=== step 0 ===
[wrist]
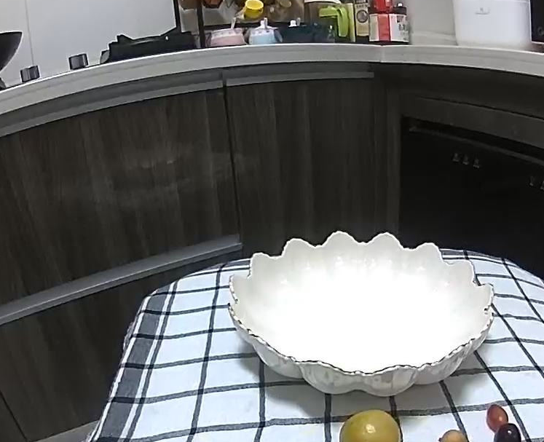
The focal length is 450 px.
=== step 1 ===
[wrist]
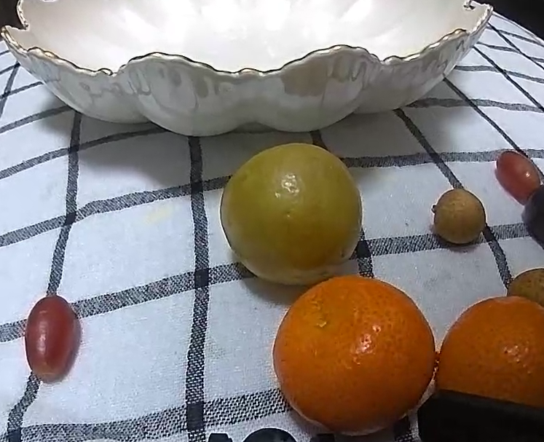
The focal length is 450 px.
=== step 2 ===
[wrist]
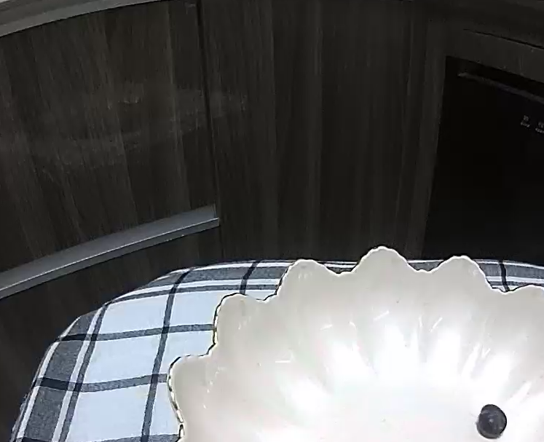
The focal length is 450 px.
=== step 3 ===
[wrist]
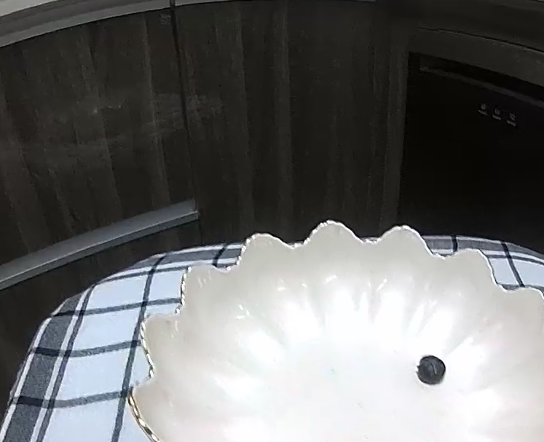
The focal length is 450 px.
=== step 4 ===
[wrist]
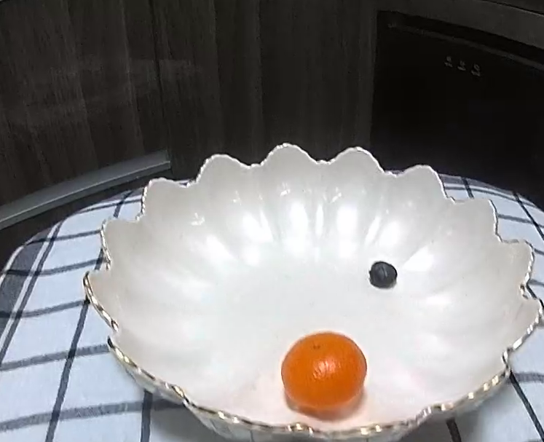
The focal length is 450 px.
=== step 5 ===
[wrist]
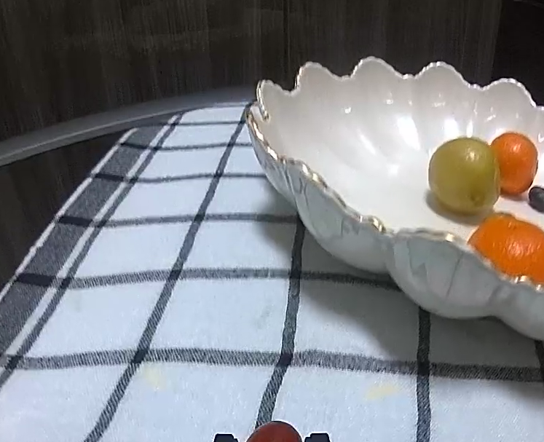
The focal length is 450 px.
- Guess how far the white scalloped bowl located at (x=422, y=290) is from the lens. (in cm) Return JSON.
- {"answer_cm": 16.0}
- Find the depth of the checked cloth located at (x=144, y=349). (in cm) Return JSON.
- {"answer_cm": 18.3}
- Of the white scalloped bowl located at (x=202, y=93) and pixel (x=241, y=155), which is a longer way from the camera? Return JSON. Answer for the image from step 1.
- {"answer": "pixel (x=241, y=155)"}
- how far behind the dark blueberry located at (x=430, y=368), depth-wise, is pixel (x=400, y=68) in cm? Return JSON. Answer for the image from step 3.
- {"answer_cm": 48.5}
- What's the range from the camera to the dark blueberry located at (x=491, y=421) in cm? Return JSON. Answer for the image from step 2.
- {"answer_cm": 24.2}
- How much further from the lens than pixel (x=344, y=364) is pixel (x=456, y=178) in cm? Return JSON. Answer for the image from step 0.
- {"answer_cm": 45.9}
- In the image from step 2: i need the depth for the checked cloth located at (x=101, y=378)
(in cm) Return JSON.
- {"answer_cm": 30.4}
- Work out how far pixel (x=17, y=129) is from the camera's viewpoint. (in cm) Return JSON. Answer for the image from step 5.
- {"answer_cm": 59.2}
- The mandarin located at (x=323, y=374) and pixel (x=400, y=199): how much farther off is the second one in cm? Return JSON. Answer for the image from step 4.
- {"answer_cm": 15.5}
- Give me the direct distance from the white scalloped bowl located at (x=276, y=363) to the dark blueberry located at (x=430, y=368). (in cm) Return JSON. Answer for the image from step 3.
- {"answer_cm": 11.6}
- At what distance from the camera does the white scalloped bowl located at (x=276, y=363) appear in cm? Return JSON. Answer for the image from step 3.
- {"answer_cm": 32.3}
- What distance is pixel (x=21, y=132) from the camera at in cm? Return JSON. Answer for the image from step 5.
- {"answer_cm": 59.7}
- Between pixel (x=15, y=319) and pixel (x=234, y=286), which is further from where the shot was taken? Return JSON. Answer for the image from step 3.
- {"answer": "pixel (x=15, y=319)"}
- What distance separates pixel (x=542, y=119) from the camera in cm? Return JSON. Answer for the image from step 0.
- {"answer_cm": 67.1}
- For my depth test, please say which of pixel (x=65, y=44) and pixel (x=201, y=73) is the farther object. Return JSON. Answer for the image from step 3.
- {"answer": "pixel (x=201, y=73)"}
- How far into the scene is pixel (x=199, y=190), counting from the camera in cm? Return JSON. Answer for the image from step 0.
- {"answer_cm": 88.7}
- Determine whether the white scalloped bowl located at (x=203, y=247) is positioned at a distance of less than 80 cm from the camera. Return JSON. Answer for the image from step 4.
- {"answer": true}
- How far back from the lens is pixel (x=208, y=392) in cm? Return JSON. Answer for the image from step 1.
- {"answer_cm": 13.2}
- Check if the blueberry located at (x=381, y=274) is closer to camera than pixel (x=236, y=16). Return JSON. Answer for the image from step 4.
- {"answer": true}
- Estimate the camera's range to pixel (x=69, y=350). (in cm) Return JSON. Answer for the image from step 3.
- {"answer_cm": 34.4}
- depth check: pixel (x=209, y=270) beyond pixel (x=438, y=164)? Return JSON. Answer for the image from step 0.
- {"answer": false}
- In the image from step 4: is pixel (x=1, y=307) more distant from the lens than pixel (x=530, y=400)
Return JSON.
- {"answer": true}
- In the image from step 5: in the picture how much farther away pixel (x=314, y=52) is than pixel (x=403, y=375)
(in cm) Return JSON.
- {"answer_cm": 52.8}
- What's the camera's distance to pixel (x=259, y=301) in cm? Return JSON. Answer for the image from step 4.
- {"answer_cm": 32.0}
